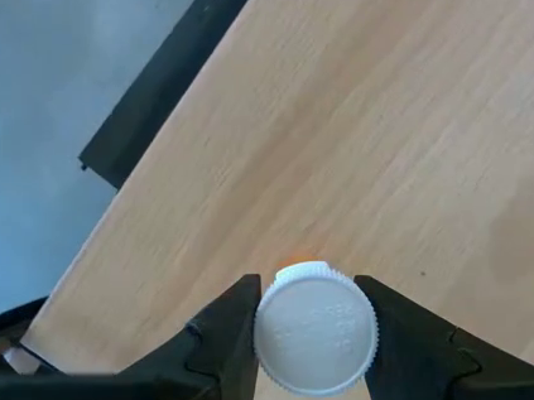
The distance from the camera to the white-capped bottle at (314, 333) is 3.2 inches.
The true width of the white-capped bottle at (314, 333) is 1.0 inches.
